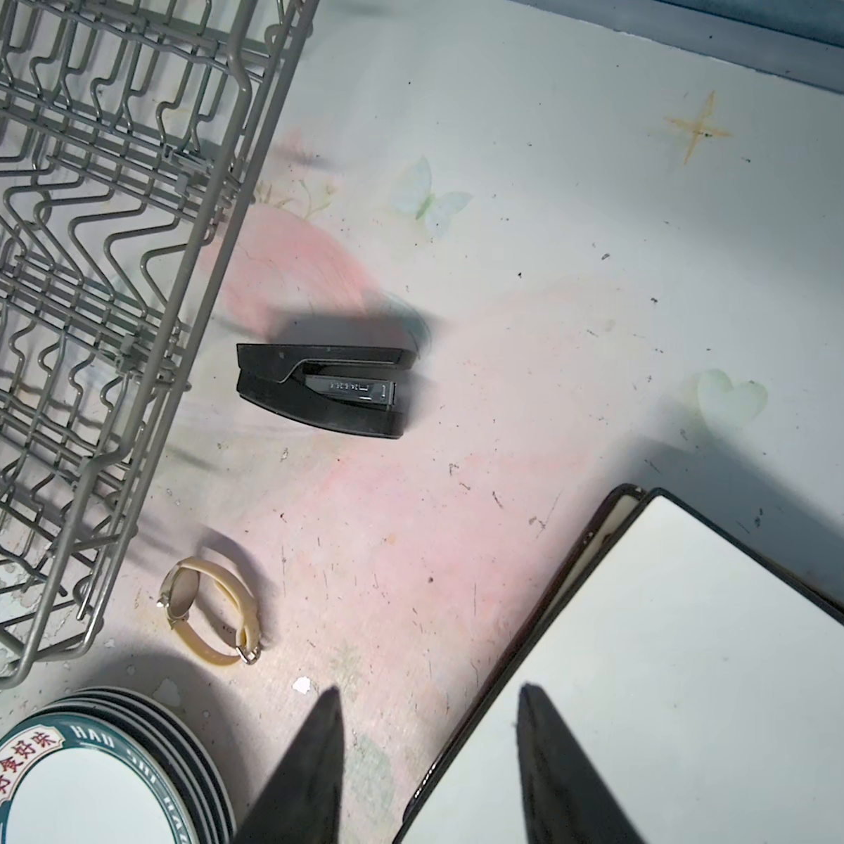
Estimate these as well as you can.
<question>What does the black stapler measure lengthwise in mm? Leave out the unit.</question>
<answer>95</answer>
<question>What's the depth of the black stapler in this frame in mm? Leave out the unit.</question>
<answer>270</answer>
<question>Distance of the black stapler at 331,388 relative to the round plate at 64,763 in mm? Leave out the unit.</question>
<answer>282</answer>
